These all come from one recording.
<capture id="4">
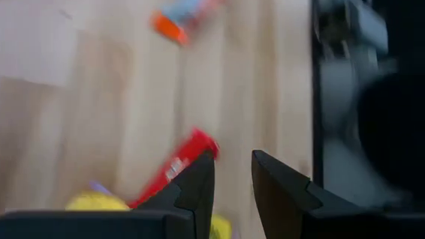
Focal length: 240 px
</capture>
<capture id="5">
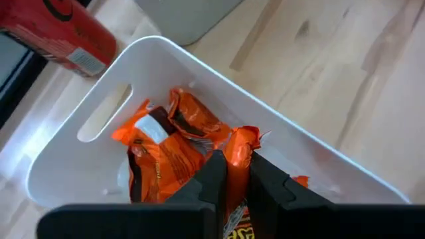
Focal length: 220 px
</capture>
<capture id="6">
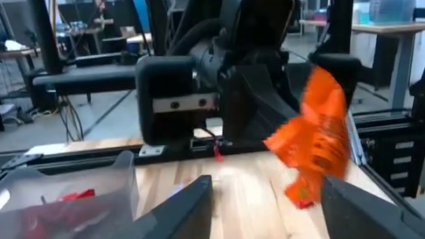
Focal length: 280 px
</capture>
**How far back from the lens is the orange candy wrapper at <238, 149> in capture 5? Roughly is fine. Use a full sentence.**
The distance from the camera to the orange candy wrapper at <238, 149> in capture 5 is 4 in.

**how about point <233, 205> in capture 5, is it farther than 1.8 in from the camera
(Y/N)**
Y

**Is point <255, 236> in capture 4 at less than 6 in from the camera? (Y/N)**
N

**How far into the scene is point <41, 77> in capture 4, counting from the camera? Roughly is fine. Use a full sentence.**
The range from the camera to point <41, 77> in capture 4 is 7 in.

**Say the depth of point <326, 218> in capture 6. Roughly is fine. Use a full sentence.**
Point <326, 218> in capture 6 is at a depth of 4 in.

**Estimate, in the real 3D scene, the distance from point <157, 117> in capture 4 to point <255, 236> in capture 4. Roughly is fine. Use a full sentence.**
Measured point to point, point <157, 117> in capture 4 and point <255, 236> in capture 4 are 6 in apart.

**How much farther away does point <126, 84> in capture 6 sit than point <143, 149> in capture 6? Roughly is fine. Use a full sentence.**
The camera's distance to point <126, 84> in capture 6 is greater than its distance to point <143, 149> in capture 6 by 12 in.

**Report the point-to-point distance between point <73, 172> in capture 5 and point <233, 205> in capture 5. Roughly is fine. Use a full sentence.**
The vector from point <73, 172> in capture 5 to point <233, 205> in capture 5 has a length of 5 in.

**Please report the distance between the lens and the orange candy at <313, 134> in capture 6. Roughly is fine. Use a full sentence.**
Seen from the camera, the orange candy at <313, 134> in capture 6 lies at a depth of 6 in.

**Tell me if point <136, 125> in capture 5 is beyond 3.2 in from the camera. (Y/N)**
Y

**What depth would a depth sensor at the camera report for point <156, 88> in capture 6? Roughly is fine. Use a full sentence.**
Measured from the camera, point <156, 88> in capture 6 is 8 in away.

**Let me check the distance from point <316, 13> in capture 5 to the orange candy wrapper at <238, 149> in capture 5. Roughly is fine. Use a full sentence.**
From point <316, 13> in capture 5 to the orange candy wrapper at <238, 149> in capture 5 it is 7 in.

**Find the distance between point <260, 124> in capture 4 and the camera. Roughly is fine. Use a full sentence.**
Measured from the camera, point <260, 124> in capture 4 is 11 in away.

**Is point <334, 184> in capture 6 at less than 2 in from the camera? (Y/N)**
N

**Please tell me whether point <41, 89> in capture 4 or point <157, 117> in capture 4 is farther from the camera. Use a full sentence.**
Seen from the camera, of point <41, 89> in capture 4 and point <157, 117> in capture 4 the further one is point <157, 117> in capture 4.

